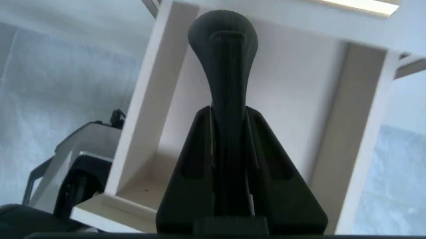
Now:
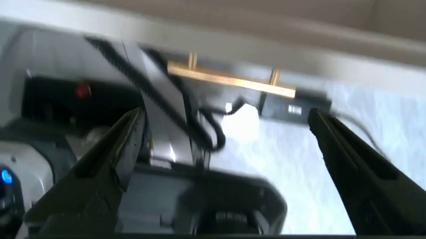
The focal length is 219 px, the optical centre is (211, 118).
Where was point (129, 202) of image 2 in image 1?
out of view
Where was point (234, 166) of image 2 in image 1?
out of view
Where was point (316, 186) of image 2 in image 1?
out of view
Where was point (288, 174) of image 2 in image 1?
out of view
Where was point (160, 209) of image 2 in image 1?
out of view
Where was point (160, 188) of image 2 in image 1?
out of view
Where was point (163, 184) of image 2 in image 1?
out of view
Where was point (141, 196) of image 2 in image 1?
out of view
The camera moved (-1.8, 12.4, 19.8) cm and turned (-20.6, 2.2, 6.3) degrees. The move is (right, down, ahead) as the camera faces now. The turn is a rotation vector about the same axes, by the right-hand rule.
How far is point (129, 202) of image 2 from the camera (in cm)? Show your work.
In image 1: out of view, so can't triangulate
Estimated depth ≈ 29.1 cm
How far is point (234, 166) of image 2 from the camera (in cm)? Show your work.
In image 1: out of view, so can't triangulate
Estimated depth ≈ 83.9 cm
